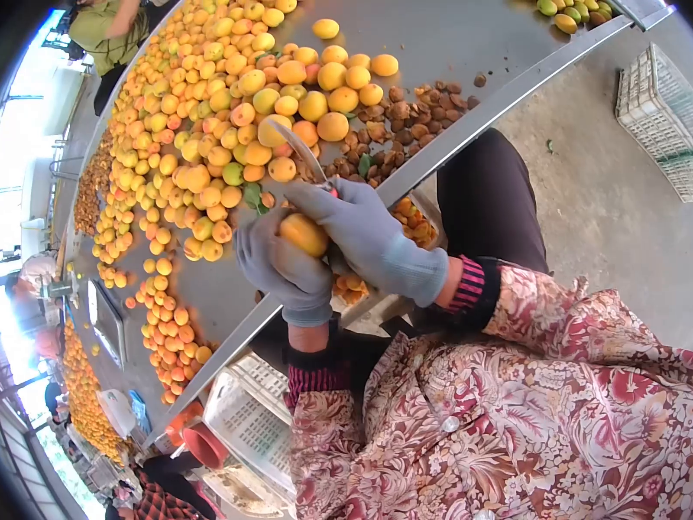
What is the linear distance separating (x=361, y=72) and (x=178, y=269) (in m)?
0.513

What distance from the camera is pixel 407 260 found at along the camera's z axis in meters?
0.190

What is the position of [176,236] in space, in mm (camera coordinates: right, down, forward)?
(-367, -55, 490)

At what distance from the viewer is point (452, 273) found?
192mm

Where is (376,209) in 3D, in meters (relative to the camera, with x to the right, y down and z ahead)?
(0.024, -0.041, 0.213)

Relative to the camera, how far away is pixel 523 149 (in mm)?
584

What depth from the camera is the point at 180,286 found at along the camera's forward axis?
54.4 centimetres

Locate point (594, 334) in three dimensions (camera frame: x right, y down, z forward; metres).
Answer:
(0.172, 0.049, 0.120)

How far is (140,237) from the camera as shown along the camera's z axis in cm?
57.1

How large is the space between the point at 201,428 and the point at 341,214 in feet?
3.493

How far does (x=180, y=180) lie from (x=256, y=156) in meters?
0.175

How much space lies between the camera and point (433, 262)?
18.9 centimetres

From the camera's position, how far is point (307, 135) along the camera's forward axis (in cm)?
34.2

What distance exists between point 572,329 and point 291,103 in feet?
1.333

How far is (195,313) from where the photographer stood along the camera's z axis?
52.9cm

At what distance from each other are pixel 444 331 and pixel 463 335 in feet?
0.096

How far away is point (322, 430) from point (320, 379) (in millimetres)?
61

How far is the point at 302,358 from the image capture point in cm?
27.1
